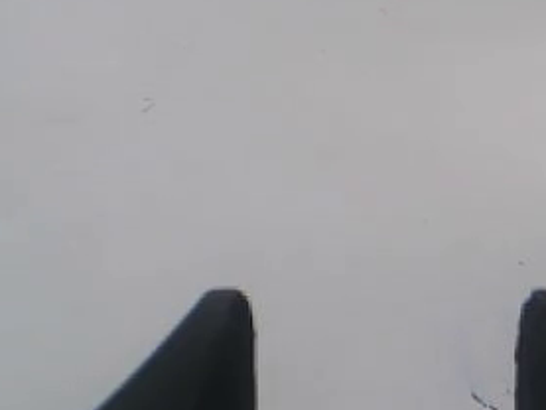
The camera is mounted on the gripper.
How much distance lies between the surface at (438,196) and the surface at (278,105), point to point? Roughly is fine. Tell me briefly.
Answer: ~12cm
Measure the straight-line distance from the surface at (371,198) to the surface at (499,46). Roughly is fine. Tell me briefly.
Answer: Straight line: 18cm.
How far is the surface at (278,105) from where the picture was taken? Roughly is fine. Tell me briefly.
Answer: Its depth is about 55cm.
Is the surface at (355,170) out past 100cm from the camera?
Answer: no
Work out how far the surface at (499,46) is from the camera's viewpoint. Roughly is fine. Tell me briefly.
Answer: I'd estimate 60cm.
